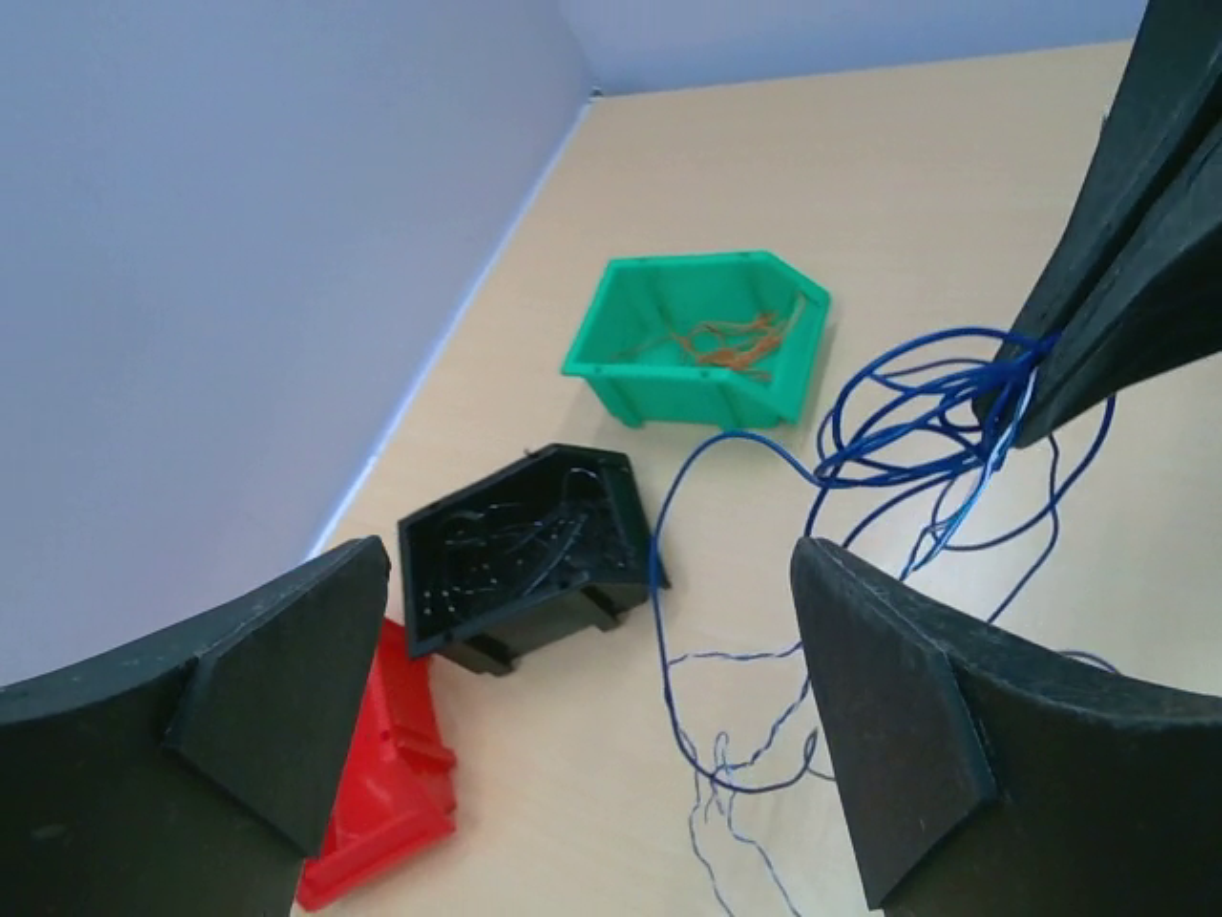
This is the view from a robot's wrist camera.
Okay, and how long is the green bin at (652, 300)? [m] A rough figure will do.
Approx. 0.19m.
Determine whether the green bin at (652, 300) is narrower than 0.058m. (yes/no)
No.
What's the span of the black bin at (531, 554) along its longest direction? [m] A rough figure will do.
Approx. 0.18m.
Wider than 0.07m? I mean the black bin at (531, 554). (yes/no)
Yes.
Can you tell me which is farther away, the green bin at (652, 300) or the red plastic bin at (392, 810)?
The green bin.
For this image, determine the depth of the black bin at (531, 554). [m] A rough figure will do.
Approx. 0.56m.
